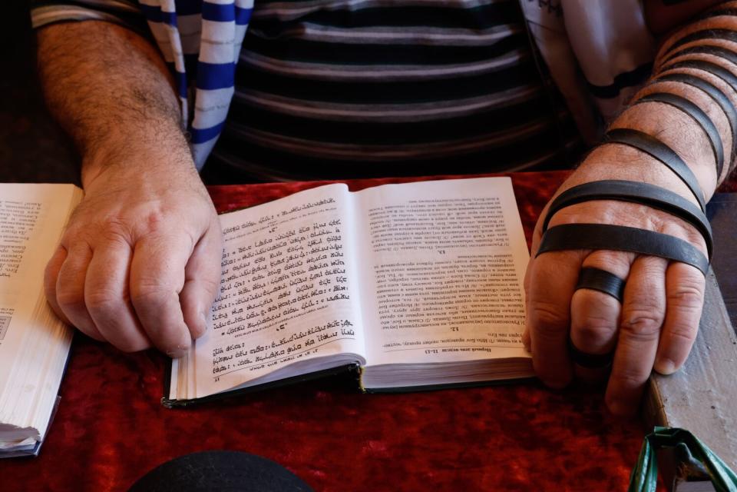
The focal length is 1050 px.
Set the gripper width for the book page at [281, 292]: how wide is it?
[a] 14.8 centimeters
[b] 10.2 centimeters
b
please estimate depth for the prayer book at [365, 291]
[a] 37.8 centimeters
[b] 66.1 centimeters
b
